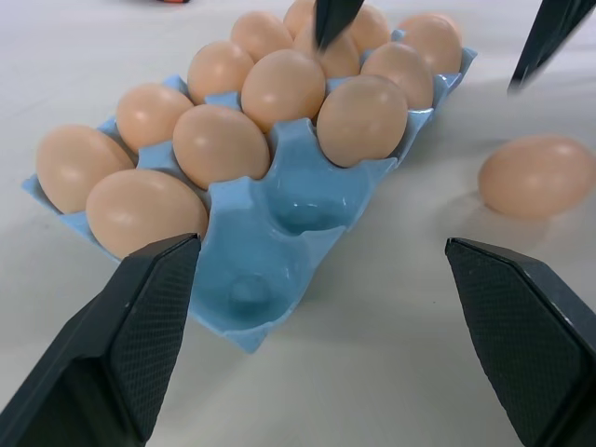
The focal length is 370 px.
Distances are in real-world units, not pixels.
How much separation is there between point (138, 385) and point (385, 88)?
0.433 ft

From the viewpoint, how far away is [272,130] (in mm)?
151

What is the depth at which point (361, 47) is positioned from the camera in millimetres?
203

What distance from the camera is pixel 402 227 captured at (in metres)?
0.158

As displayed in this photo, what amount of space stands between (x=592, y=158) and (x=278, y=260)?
130 millimetres

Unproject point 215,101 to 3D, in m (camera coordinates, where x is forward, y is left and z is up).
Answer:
(0.166, 0.038, 0.057)

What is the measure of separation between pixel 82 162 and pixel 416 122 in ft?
0.454

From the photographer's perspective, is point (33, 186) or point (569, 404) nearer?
point (569, 404)

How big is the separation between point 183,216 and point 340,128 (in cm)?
7.0

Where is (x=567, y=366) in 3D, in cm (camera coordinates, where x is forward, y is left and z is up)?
(5.9, -4.4, -2.3)

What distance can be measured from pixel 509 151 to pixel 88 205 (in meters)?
0.165

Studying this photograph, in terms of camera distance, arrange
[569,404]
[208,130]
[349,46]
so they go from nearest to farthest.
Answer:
[569,404], [208,130], [349,46]

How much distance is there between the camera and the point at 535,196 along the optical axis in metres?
0.146

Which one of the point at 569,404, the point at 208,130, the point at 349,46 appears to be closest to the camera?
the point at 569,404

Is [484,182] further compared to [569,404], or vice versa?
[484,182]

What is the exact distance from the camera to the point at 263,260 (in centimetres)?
13.0

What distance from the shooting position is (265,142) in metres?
0.154

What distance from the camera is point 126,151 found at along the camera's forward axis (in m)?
0.165

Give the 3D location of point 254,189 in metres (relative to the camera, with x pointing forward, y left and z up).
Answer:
(0.135, 0.016, 0.013)

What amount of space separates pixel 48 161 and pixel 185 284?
99mm

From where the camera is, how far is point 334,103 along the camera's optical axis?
0.150m

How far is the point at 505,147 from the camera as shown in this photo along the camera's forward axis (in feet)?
0.514

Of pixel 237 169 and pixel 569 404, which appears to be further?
pixel 237 169
